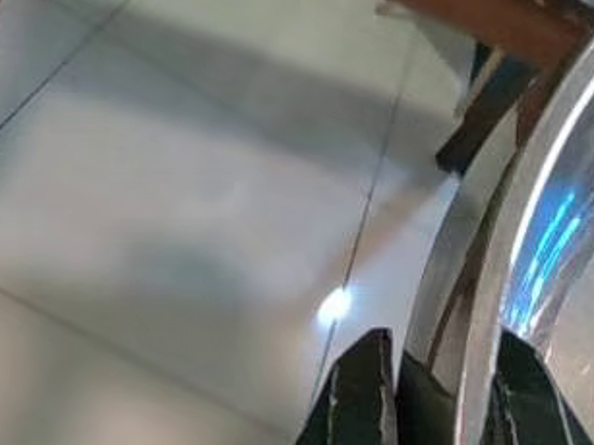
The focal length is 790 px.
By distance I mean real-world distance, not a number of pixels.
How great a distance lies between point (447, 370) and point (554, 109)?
0.100 ft

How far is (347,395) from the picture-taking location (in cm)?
8.4

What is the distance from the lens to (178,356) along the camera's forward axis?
3.339ft

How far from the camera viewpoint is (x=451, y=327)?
81mm

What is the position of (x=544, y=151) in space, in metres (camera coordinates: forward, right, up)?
(0.082, 0.026, 0.007)

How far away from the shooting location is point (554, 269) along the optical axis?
11.9 centimetres

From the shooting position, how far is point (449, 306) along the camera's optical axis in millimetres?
83

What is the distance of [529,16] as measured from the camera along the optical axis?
0.56 m

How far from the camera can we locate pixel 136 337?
3.286 feet

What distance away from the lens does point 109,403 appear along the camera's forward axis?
0.93m

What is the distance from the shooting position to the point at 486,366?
7.7cm

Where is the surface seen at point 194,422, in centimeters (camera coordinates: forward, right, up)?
(96.5, -12.4, -24.3)

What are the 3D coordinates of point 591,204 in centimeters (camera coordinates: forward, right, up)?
(11.9, 4.5, 0.3)
